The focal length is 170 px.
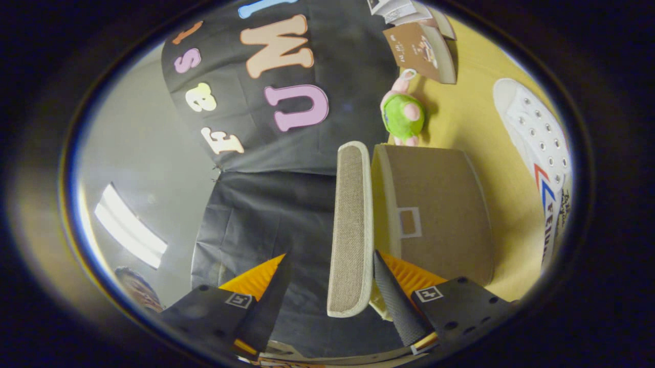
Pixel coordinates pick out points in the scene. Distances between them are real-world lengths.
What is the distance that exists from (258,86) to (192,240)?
133.3 cm

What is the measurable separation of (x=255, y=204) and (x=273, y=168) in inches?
14.04

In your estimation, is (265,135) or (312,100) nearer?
(312,100)

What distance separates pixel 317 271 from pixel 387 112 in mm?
807

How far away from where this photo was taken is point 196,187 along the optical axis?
1114mm

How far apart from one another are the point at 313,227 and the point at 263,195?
0.448m

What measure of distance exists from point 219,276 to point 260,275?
1.044 m

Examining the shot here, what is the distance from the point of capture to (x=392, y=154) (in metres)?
0.225

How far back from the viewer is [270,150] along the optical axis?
105.6 centimetres

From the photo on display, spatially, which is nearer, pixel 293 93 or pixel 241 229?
pixel 293 93

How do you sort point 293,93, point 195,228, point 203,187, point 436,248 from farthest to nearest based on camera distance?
point 203,187 > point 195,228 > point 293,93 > point 436,248

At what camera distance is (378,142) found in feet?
2.926

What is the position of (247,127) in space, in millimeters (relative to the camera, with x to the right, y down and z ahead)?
(-525, -459, 893)

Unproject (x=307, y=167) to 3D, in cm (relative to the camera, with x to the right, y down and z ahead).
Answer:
(-16.7, -18.3, 116.3)

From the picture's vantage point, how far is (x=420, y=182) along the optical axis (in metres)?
0.196

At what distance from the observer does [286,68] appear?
0.545m

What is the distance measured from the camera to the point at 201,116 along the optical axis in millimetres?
791

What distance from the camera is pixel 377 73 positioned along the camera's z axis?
537 mm

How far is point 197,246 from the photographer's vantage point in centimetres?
86.0

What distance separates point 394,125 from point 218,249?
3.896 ft

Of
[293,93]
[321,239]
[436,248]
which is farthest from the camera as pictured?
[321,239]

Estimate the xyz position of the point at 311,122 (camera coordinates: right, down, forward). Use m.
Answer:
(-0.107, -0.423, 0.843)

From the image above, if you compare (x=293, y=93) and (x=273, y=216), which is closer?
(x=293, y=93)
